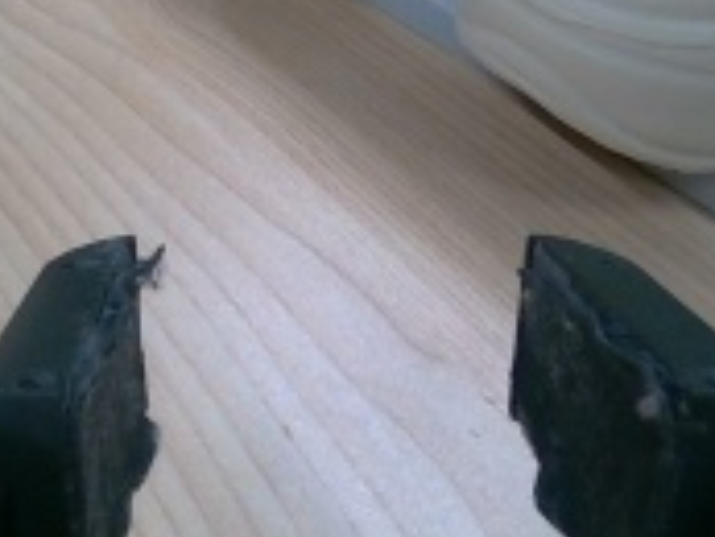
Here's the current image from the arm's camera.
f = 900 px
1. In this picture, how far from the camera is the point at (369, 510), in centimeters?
17.1 centimeters
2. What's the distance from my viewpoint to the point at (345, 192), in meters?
0.214 meters
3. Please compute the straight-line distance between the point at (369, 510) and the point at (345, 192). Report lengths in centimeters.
7.7 centimeters
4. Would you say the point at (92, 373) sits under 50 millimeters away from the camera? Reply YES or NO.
NO
